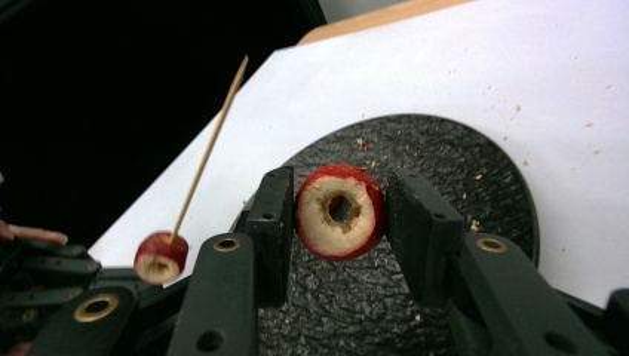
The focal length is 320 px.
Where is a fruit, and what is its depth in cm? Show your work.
Position in the image: (343, 226)
Endpoints: (339, 165), (339, 260)
Span in pixels = 260 - 165 = 95 px
Physical span ≈ 3.1 cm
Distance = focal length × physical span / span in pixels = 320 × 3.1 / 95 = 10.4 cm
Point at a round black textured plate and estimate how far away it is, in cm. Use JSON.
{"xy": [350, 315], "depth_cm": 17.3}
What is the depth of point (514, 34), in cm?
26.5
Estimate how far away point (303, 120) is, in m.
0.37
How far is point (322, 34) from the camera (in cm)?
54.9
